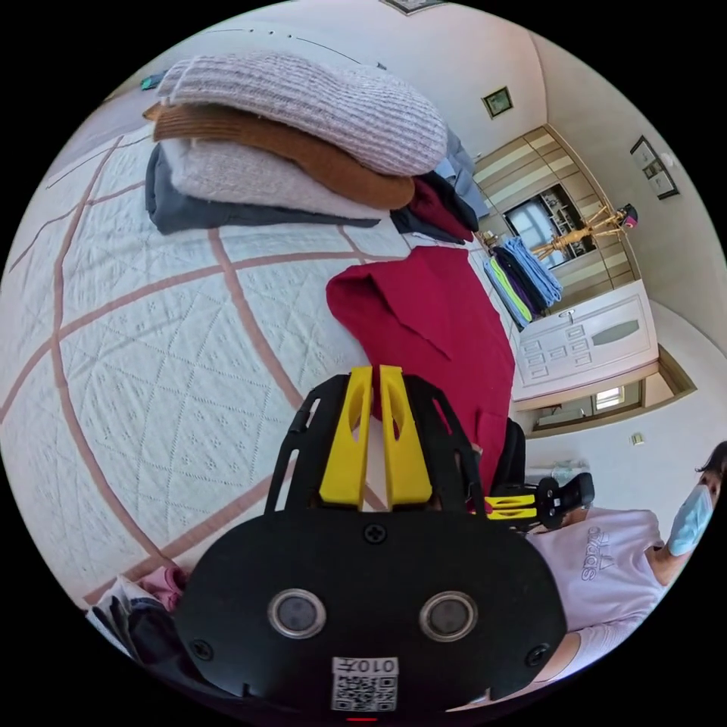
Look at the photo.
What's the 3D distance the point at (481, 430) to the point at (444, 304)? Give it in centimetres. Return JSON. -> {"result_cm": 24.8}
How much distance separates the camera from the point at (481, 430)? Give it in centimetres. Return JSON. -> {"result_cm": 34.7}
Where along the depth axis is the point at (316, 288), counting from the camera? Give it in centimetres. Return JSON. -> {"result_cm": 22.2}
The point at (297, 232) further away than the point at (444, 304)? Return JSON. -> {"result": false}
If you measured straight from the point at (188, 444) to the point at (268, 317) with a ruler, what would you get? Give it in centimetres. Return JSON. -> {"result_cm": 12.7}
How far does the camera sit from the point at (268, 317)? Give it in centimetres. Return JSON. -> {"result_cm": 18.1}
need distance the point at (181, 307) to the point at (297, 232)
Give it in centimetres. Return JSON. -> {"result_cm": 16.6}
